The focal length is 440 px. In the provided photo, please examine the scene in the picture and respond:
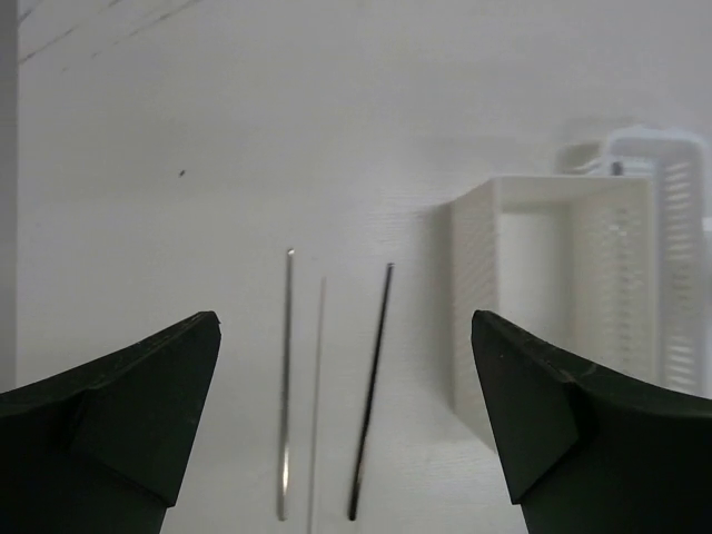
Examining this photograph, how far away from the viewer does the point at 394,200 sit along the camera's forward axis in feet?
1.292

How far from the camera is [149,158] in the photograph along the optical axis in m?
0.373

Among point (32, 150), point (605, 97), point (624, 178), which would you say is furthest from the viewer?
point (605, 97)

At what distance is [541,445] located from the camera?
9.2 centimetres

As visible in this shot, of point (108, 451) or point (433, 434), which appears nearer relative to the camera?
point (108, 451)

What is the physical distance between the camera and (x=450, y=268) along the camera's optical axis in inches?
15.64

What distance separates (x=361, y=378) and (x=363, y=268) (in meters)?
0.098

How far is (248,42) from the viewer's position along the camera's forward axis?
1.261ft

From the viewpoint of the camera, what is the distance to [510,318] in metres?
0.398

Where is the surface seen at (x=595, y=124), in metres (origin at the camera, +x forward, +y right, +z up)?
(0.415, 0.228, 0.144)

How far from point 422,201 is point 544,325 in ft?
0.530

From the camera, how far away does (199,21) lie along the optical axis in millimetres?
380

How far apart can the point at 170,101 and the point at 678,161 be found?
46.6cm

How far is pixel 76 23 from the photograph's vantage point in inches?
14.56

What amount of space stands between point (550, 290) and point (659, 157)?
0.169 m

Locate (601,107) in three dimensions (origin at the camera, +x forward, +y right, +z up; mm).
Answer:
(416, 234, 160)

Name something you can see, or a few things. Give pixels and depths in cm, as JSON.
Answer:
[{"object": "pale stick", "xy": [317, 391], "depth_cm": 38.3}, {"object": "white square box", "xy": [476, 299], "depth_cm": 33.9}, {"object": "dark stick", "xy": [371, 394], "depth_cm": 38.7}, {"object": "grey stick", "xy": [286, 379], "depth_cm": 38.0}]

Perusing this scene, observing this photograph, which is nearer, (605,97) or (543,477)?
(543,477)
